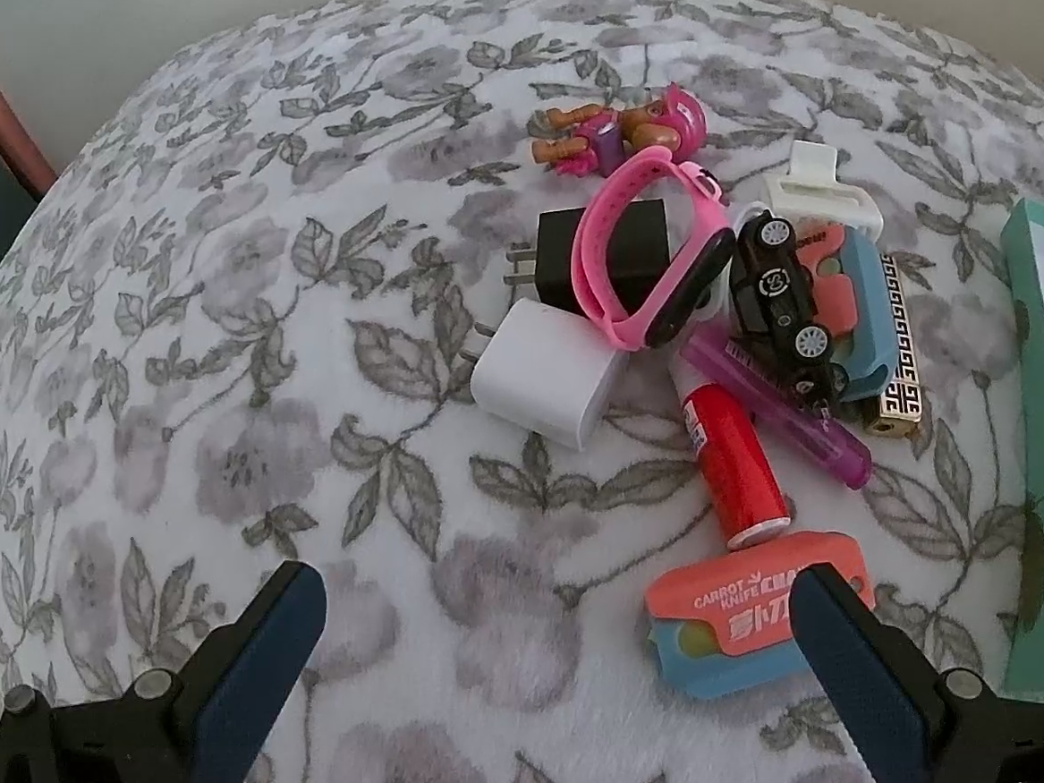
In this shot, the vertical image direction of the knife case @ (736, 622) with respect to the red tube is down.
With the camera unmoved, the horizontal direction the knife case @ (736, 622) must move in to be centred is left.
